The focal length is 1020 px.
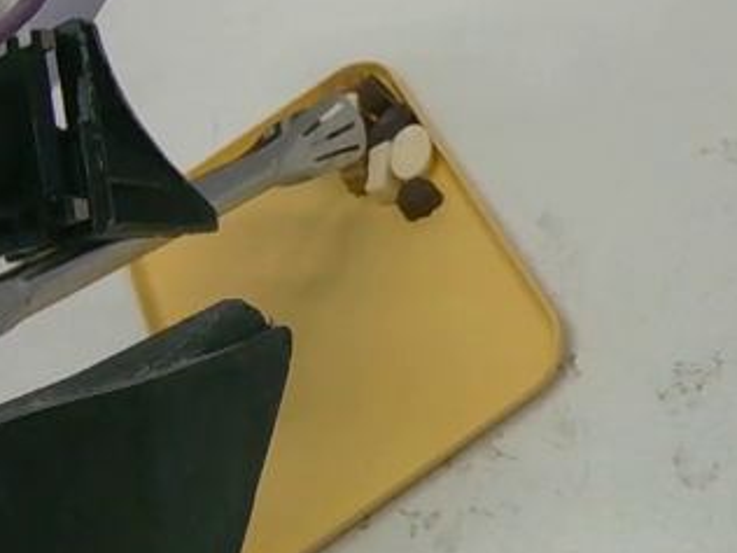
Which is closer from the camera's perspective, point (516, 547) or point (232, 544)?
point (232, 544)

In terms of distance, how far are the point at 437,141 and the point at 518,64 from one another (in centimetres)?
8.0

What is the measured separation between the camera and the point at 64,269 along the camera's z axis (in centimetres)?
50.6

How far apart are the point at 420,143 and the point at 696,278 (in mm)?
206

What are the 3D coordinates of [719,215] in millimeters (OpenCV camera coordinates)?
(196, -33, 543)

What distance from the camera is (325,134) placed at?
2.109ft

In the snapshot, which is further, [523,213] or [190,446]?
[523,213]

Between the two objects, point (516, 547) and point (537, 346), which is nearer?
point (516, 547)

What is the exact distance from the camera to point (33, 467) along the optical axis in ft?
0.31

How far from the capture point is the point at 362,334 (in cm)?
62.1

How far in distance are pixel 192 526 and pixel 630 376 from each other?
428 millimetres

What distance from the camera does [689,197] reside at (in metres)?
0.56

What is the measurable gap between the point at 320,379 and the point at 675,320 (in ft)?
0.70

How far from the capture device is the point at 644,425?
50.6cm

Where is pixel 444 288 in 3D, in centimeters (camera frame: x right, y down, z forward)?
(4.7, 0.7, 60.8)

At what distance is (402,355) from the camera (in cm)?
60.1

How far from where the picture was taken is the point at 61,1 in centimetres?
97.2

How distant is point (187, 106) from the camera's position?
0.82 meters

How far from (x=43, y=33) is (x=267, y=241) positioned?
9.66 inches

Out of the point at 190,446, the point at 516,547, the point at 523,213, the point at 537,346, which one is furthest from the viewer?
the point at 523,213

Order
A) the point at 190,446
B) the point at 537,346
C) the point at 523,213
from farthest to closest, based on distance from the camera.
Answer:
the point at 523,213
the point at 537,346
the point at 190,446

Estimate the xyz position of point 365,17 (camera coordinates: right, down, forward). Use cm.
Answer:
(-0.1, -19.6, 77.3)

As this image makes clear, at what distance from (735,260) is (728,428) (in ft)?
0.31
